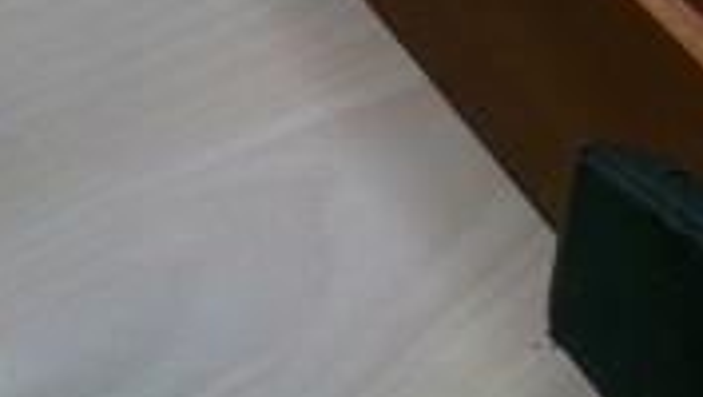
What's the depth of the surface at (542, 132) in this frame? -> 17.3 centimeters
Which is farther away in this picture, the surface at (701, 395) or the surface at (351, 5)? -> the surface at (351, 5)
is the camera less than 21 centimeters away from the surface at (669, 61) -> yes
